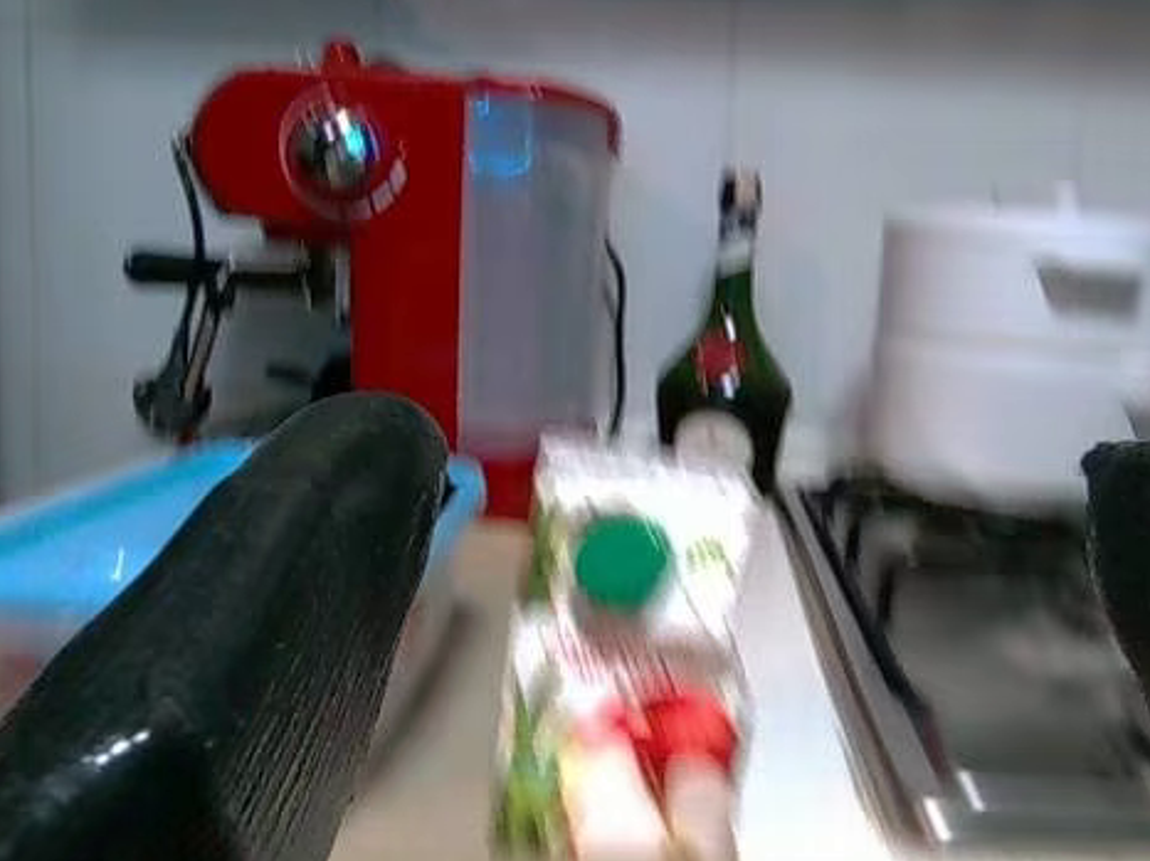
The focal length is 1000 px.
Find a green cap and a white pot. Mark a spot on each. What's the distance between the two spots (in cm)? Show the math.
Green cap: at (623, 551), depth ≈ 29.6 cm
White pot: at (973, 272), depth ≈ 59.5 cm
Offset in the image plane ≈ 22.0 cm
Depth offset = 59.5 − 29.6 = 29.9 cm
Total distance = √(offset in the image plane² + depth offset²) = √(22.0² + 29.9²) = 37.1 cm
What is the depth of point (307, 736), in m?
0.068
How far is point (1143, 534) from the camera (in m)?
0.088
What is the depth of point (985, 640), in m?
0.465
